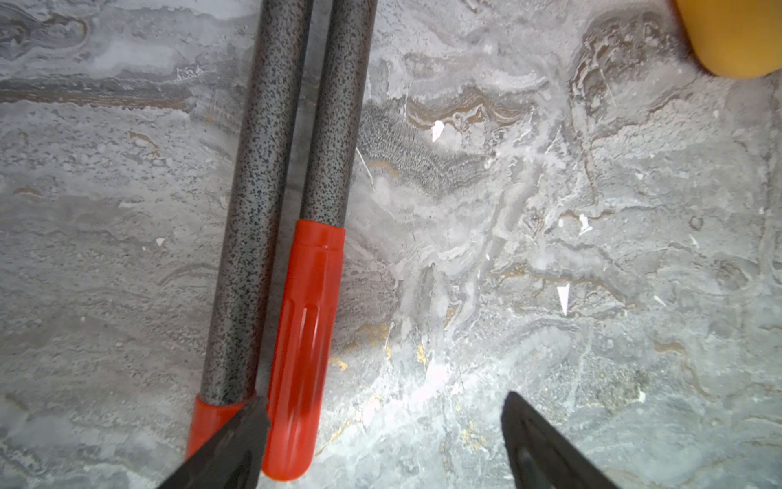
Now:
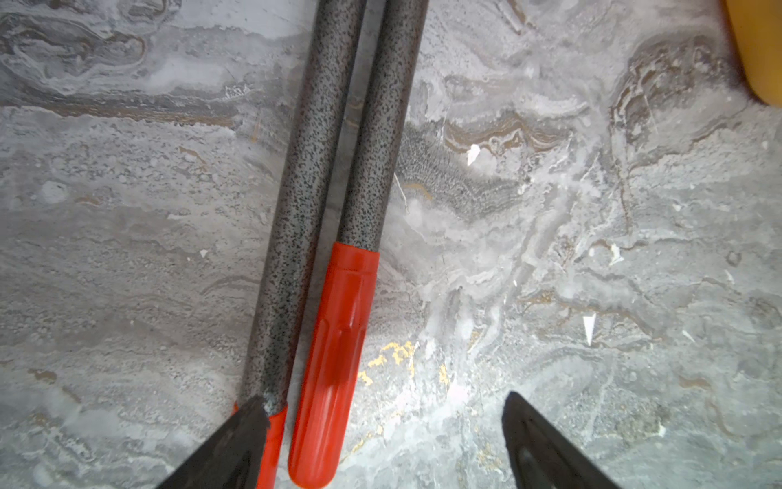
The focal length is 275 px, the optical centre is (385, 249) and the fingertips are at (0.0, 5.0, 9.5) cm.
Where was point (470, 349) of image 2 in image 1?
[447, 326]
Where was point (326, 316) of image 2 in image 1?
[291, 296]
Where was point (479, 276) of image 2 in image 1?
[452, 252]
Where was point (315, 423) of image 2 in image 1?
[285, 411]
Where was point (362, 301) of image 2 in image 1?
[329, 278]
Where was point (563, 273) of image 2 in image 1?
[535, 245]
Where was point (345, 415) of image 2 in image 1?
[317, 401]
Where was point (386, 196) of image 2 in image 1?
[348, 170]
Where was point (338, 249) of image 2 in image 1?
[301, 226]
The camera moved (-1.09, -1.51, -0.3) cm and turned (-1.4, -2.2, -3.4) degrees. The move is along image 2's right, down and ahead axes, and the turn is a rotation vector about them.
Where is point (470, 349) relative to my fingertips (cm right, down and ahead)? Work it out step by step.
Same point in image 1: (447, 326)
Lens distortion: small, but non-square pixels can throw off triangulation
Estimated depth ≈ 16.5 cm
Right of the camera ≈ 5.1 cm
Down from the camera ≈ 5.6 cm
Offset = (right, down, depth) - fingertips = (5.1, 5.6, 16.5) - (0.0, 5.0, 9.5) = (5.1, 0.6, 7.0) cm
Between the fingers? no
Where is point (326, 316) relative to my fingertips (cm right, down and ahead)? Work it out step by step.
Same point in image 1: (291, 296)
Lens distortion: small
Without the rotation = (291, 296) rotated by (1.4, 2.2, 3.4) degrees = (301, 283)
Parallax in y = 283 - 316 = -33 px
Pixels from centre = 283 - 249 = 34 px
Depth = (focal length × move down - pixels from centre × move ahead) / parallax = (275 × (-1.51) - 34 × (-0.3)) / (-33) = (-415.25 - (-10.2)) / (-33) = -405.05 / (-33) = 12.3 cm
Right of the camera ≈ -2.6 cm
Down from the camera ≈ 2.8 cm
Offset = (right, down, depth) - fingertips = (-2.6, 2.8, 12.3) - (0.0, 5.0, 9.5) = (-2.6, -2.2, 2.8) cm
Between the fingers? no
